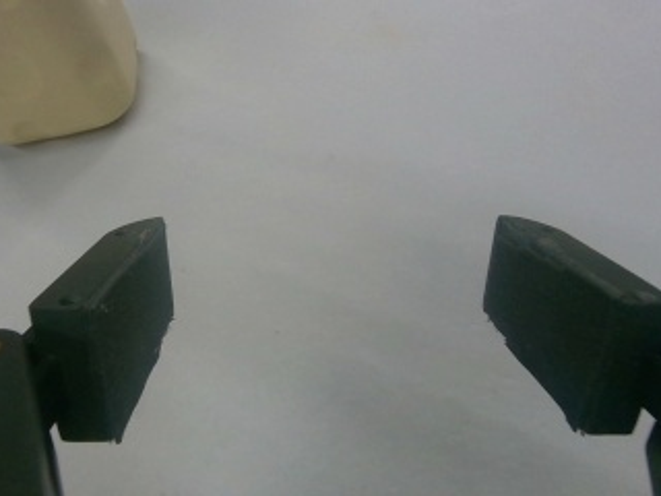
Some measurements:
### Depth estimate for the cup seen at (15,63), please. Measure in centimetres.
17.7

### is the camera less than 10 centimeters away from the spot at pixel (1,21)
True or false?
false

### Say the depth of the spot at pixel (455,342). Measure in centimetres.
16.1

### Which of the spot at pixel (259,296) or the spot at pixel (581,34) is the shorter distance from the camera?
spot at pixel (259,296)

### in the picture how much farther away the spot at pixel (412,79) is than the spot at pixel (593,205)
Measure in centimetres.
4.4

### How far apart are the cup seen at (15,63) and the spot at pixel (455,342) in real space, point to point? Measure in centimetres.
20.8

